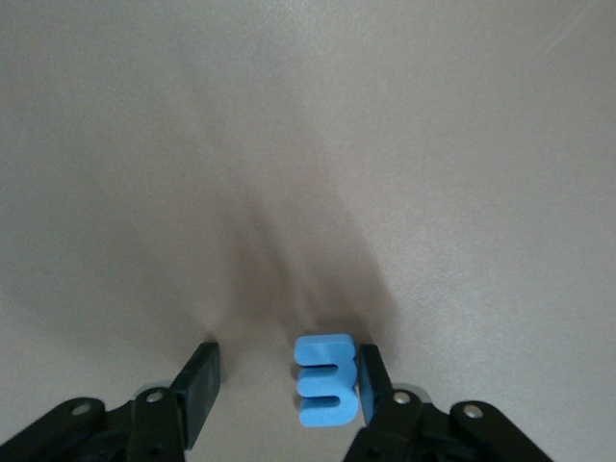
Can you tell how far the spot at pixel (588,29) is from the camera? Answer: 13.3 centimeters
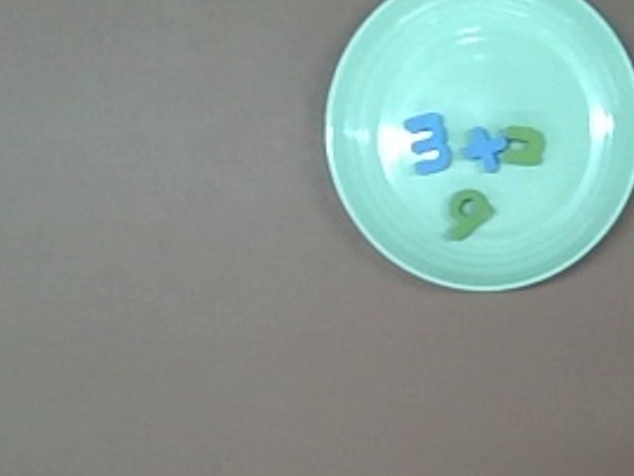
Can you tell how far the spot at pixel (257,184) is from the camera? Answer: 63.6 centimeters
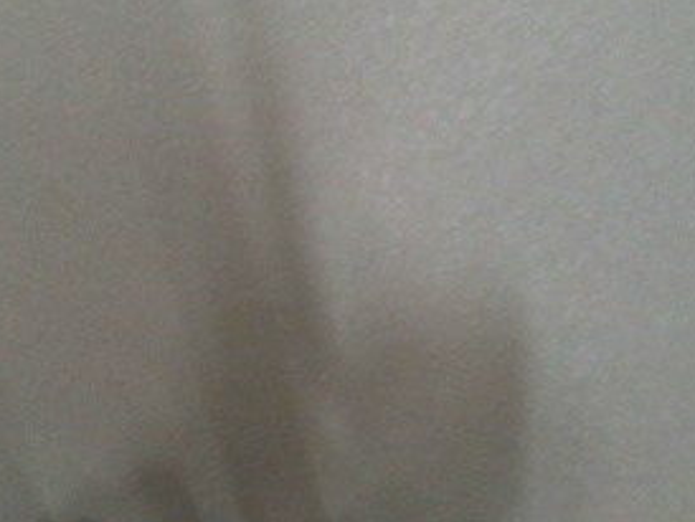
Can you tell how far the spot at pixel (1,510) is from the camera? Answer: 14.9 centimeters
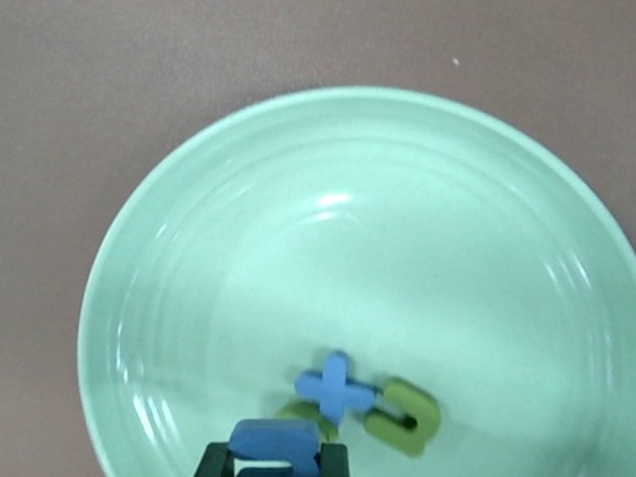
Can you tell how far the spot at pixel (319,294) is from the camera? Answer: 21.3 centimeters
